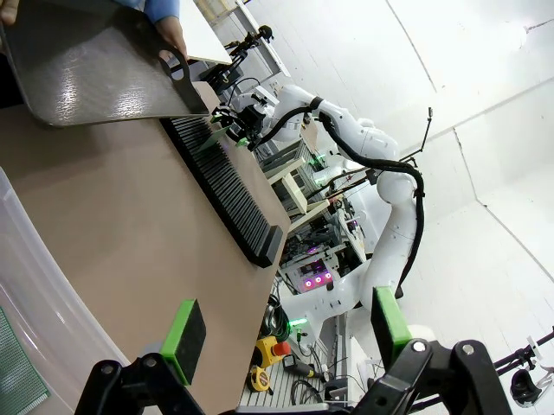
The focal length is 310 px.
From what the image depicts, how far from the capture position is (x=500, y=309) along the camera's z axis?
2534mm

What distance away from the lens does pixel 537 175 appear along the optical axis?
3.704 m

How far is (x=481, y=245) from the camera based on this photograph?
3481mm

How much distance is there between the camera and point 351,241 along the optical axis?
2717 mm

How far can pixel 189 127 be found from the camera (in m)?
0.723

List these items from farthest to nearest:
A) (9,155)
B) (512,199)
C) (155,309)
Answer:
(512,199), (155,309), (9,155)

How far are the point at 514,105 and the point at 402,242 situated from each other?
14.793ft

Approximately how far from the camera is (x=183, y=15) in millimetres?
1100

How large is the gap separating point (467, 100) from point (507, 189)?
1546mm

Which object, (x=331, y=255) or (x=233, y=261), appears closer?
(x=233, y=261)

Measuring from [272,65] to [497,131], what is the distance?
135.69 inches

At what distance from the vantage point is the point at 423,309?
3272mm

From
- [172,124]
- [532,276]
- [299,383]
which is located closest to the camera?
[172,124]

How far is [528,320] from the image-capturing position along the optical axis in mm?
2188

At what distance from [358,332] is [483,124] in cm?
344.5

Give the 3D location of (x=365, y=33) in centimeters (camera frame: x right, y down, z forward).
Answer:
(117.1, -235.4, 355.1)

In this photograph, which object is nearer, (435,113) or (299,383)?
(299,383)

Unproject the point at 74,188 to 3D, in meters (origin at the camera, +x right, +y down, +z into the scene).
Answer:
(-0.283, -0.033, 0.375)

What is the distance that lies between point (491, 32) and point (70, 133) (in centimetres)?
494.3

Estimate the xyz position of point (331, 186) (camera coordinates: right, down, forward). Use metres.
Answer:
(0.474, -0.226, 2.700)

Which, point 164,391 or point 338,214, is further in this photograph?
point 338,214

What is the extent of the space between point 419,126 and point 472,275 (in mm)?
2165

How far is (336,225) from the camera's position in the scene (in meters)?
2.785
